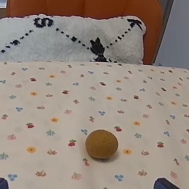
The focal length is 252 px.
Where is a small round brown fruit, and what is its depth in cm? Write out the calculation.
Position in the image: (101, 143)
Endpoints: (86, 138), (116, 152)
Span in pixels = sqrt((116 - 86)^2 + (152 - 138)^2) = 33 px
True span ≈ 2.8 cm
Distance from the camera = focal length * true span / span in pixels = 252 * 2.8 / 33 = 21.4 cm
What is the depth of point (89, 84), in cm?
31.2
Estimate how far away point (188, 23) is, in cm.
153.1
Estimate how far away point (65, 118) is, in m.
0.25
